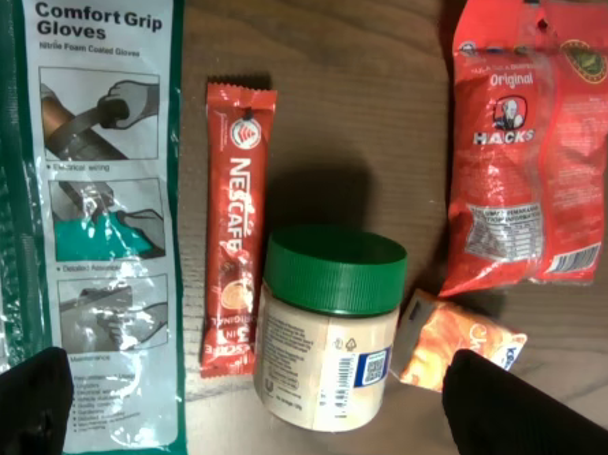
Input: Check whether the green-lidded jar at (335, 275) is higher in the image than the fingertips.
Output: Yes.
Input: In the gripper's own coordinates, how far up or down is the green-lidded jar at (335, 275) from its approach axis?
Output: Down: 30 mm.
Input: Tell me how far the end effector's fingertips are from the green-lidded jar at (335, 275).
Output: Approx. 94 mm.
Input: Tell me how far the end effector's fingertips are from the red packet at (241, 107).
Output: Approx. 143 mm.
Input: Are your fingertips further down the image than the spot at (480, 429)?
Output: No.
